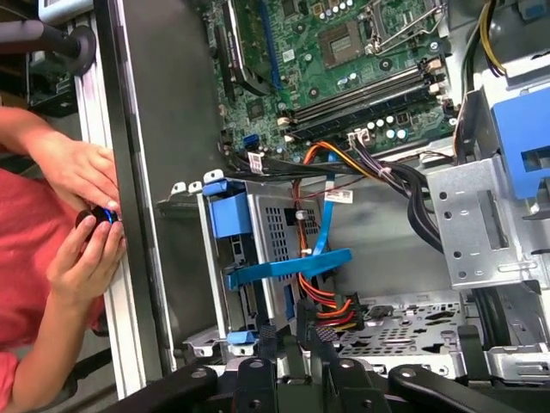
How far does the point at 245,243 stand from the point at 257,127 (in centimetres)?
19.4

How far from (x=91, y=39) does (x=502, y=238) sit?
2.143 ft

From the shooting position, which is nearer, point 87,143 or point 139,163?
point 139,163

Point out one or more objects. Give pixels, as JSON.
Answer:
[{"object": "blue flat cable", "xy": [291, 267]}]

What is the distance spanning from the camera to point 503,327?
170 mm

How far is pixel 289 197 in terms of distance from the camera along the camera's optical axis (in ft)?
1.009

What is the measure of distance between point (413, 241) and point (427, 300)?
0.057m

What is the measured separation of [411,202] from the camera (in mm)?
233

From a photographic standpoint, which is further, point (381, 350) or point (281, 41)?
point (281, 41)

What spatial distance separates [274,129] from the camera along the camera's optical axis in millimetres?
384

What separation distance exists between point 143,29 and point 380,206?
0.923ft

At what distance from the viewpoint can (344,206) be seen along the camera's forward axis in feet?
1.201

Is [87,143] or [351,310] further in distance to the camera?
[87,143]

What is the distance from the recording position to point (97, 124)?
0.565 meters

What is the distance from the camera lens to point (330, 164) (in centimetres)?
30.3

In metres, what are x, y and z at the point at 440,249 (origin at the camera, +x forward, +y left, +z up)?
(0.207, -0.102, -0.023)

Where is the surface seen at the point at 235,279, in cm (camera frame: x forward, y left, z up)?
(18.4, 2.1, -3.6)

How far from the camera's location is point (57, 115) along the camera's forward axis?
199.3 cm
